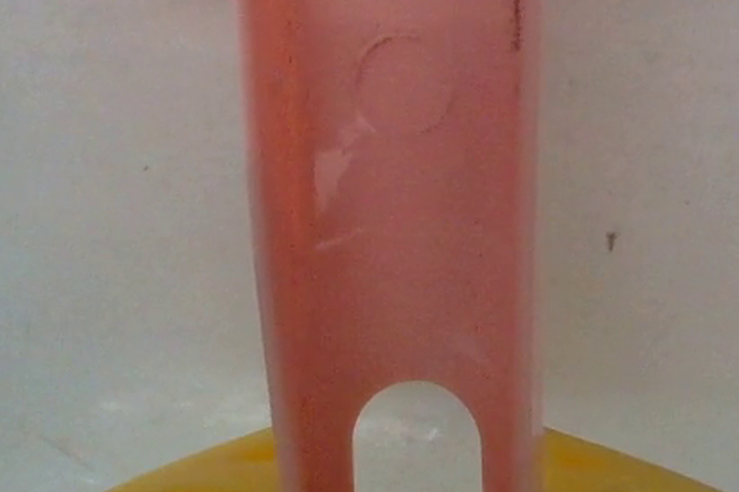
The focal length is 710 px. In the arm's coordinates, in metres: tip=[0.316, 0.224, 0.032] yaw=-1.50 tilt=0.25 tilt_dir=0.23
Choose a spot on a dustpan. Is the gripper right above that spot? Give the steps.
Dustpan: pixel (391, 189)
Where the gripper would land: (427, 397)
Error right in the image: about -0.003 m
Error up in the image: about 0.040 m
Image right, in the arm's axes = (cos(yaw), sin(yaw)) = (cos(-1.50), sin(-1.50)) = (0.071, -0.997)
Image up, in the arm's axes = (-sin(yaw), cos(yaw)) = (0.997, 0.071)
Move = error right * image right + error up * image up = -0.003 * (0.071, -0.997) + 0.040 * (0.997, 0.071) = (0.040, 0.006) m
Goal = tip + move = (0.316, 0.224) + (0.040, 0.006) = (0.356, 0.230) m
Length of the move = sqrt(0.040^2 + 0.006^2) = 0.040 m
Lined up (within 0.02 m)? 0.040 >= 0.02, so no
